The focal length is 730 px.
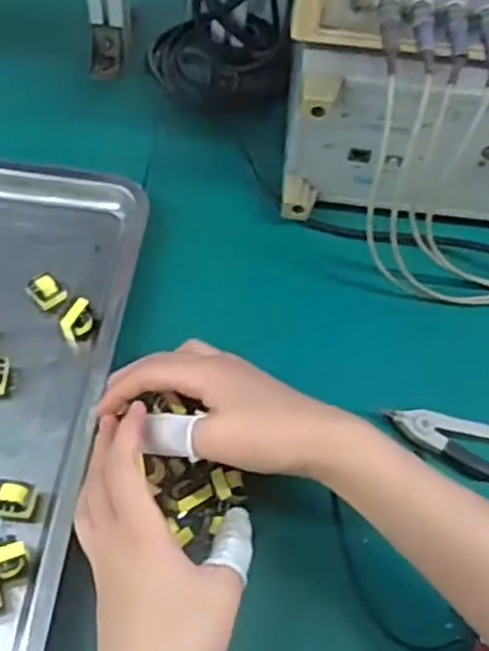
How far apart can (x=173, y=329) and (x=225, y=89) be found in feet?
0.773

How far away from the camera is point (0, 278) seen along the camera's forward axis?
54.9cm

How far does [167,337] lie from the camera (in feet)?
1.943

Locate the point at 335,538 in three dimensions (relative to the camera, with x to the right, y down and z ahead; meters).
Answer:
(0.058, 0.134, 0.464)

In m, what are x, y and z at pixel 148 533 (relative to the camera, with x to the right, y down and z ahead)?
(-0.050, 0.107, 0.381)

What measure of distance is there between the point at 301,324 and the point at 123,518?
0.265 metres

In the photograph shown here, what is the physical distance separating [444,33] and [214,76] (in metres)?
0.261

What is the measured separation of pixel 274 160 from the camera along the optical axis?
1.947ft

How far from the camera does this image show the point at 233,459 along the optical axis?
40.2cm

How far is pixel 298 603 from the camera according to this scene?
1.487 ft

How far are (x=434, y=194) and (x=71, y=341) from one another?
0.290m

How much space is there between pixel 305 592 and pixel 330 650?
0.115ft

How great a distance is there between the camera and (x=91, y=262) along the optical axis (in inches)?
21.90

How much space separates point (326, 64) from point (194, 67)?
214 millimetres

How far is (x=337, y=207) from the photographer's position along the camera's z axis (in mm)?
591

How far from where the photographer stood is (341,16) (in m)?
0.476

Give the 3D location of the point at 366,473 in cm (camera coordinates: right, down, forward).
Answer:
(6.5, 7.8, 38.8)

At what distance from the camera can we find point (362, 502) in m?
0.391
